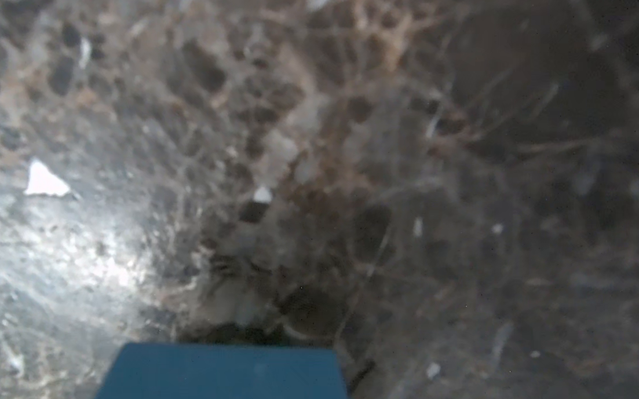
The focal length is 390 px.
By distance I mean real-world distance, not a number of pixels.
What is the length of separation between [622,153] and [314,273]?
5.2 centimetres

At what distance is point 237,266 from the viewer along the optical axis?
0.07 m

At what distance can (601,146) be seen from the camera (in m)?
0.08

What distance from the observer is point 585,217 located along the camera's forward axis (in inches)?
3.14

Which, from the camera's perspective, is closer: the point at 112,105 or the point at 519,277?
the point at 112,105

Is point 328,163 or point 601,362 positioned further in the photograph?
point 601,362

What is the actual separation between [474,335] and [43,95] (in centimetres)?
9.0

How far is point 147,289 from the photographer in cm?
7.1

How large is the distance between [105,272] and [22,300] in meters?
0.02

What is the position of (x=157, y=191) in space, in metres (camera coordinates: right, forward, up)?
(-0.029, 0.066, 0.001)

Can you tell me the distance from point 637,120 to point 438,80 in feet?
0.10

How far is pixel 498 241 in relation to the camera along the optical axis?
0.08 meters

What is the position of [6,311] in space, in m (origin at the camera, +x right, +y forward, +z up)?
(-0.065, 0.067, -0.021)

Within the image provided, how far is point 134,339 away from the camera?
0.07 metres

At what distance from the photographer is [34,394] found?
7.3 centimetres

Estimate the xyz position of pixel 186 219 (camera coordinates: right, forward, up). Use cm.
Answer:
(-2.4, 6.8, -0.3)

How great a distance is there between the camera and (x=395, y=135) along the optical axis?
0.07 meters

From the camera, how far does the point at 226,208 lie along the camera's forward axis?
69 millimetres

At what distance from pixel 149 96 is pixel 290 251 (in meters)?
0.04

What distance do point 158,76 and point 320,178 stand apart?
31 millimetres
